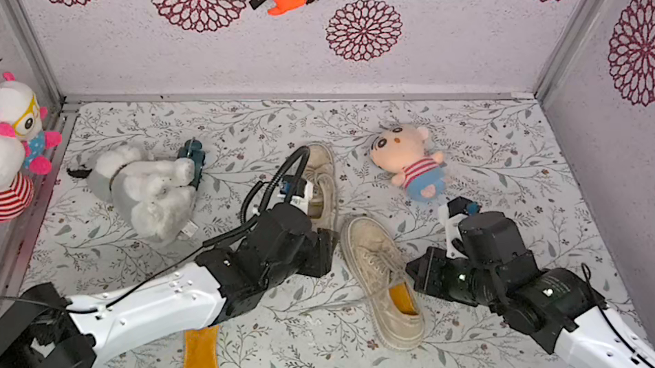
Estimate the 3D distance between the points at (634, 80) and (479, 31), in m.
0.31
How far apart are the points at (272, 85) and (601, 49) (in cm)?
71.5
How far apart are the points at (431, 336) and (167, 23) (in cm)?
81.9
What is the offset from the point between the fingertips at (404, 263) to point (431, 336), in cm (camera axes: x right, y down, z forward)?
6.2, 14.0, 6.9
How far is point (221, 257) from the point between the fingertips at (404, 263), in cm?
32.2
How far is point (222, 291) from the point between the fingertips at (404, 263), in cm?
34.6
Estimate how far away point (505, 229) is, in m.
0.60
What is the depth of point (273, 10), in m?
0.88
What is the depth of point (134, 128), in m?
1.18
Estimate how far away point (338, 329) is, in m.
0.89
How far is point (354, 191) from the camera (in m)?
1.07
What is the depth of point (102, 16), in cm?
110.2
